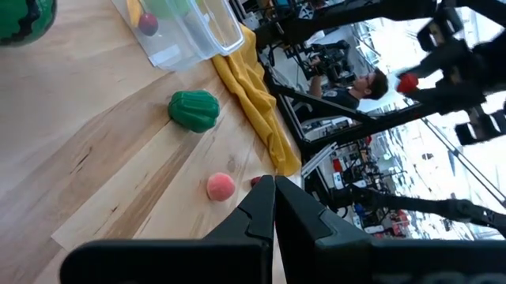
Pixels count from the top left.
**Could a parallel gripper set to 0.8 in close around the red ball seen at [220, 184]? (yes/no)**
no

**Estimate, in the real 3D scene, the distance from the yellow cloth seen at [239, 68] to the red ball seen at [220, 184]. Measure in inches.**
It comes to 11.3 in.

